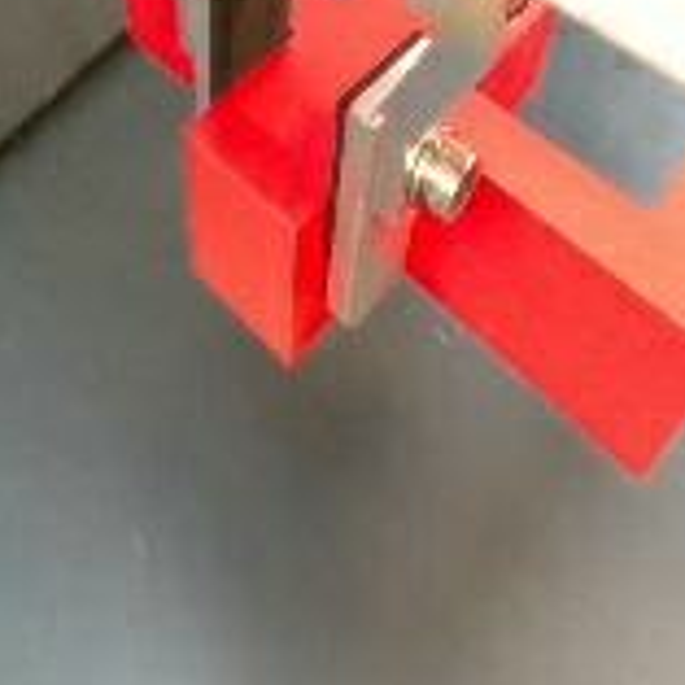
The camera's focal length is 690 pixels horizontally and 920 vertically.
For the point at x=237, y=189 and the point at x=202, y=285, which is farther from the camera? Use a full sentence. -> Given the point at x=237, y=189 and the point at x=202, y=285, the farther one from the lens is the point at x=202, y=285.
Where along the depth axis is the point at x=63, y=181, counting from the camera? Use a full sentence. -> By my estimate, the point at x=63, y=181 is 0.259 metres from the camera.
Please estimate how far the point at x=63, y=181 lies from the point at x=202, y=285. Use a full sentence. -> distance from the point at x=63, y=181 to the point at x=202, y=285 is roughly 0.069 metres
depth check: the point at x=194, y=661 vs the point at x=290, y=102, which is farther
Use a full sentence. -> Ranking the point at x=194, y=661 and the point at x=290, y=102 by depth, the farther comes out as the point at x=194, y=661.
